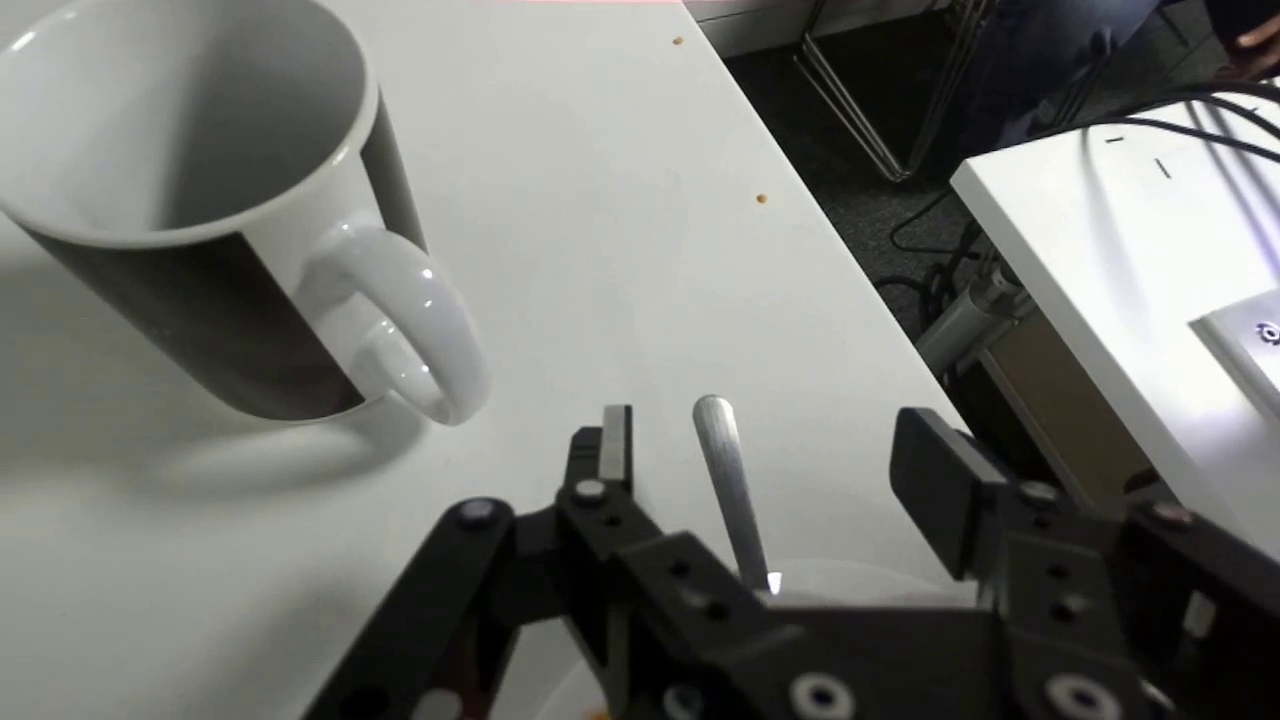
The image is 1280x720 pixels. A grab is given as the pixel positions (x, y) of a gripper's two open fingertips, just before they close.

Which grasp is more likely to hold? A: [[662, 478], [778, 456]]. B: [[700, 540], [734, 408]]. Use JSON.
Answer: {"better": "A", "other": "finger_hits_object"}

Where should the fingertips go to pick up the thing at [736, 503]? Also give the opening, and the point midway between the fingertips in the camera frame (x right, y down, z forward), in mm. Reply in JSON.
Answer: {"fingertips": [[668, 486], [767, 481]], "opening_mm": 33, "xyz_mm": [25, 40, 235]}

